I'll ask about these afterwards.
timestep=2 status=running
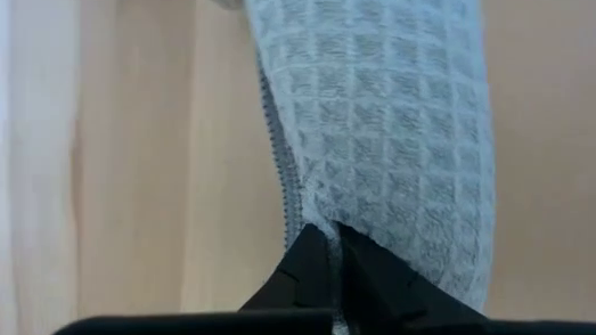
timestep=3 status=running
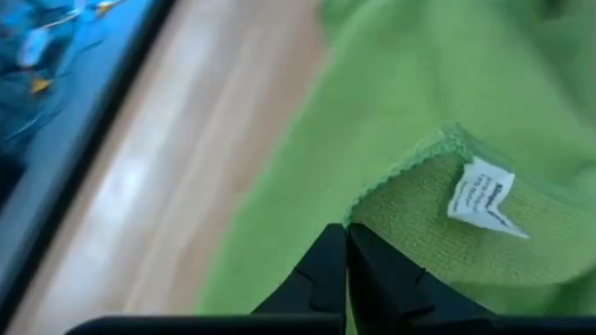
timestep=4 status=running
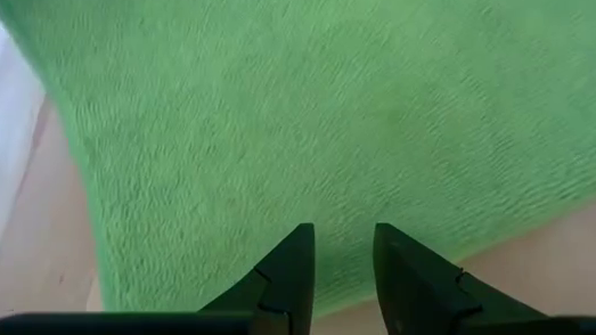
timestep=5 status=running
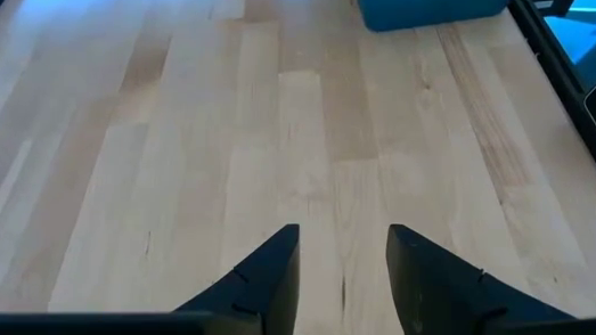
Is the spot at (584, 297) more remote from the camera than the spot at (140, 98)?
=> No.
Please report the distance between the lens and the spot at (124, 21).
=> 528 mm.
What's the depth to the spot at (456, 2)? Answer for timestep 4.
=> 125 mm.
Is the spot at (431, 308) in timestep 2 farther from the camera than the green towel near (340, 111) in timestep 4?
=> No.
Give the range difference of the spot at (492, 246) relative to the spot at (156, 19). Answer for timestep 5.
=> -236 mm.
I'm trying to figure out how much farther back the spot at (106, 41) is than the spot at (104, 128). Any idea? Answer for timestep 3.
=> 2175 mm.
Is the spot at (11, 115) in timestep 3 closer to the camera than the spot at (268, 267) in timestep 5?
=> No.
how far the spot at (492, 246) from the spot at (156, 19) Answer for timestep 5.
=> 498 mm.
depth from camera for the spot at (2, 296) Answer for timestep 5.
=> 306 mm.
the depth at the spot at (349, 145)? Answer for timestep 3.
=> 255 mm.
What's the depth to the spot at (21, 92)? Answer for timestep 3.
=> 2863 mm.
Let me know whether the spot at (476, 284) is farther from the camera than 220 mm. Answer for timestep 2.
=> No.
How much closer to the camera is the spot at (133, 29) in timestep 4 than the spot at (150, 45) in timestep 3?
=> 291 mm.
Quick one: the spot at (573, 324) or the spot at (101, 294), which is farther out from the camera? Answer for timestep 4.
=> The spot at (101, 294).
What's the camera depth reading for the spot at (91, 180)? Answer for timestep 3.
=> 399 mm.
